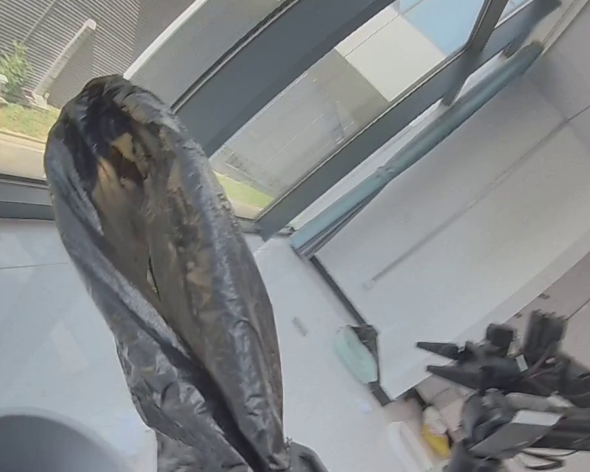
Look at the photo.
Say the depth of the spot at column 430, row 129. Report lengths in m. 2.840 m
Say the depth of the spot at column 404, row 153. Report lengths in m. 2.894 m
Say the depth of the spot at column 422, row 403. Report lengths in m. 3.215 m
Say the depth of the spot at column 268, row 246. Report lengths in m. 2.417 m
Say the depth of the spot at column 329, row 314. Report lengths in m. 2.594 m
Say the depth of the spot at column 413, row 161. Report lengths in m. 2.933 m
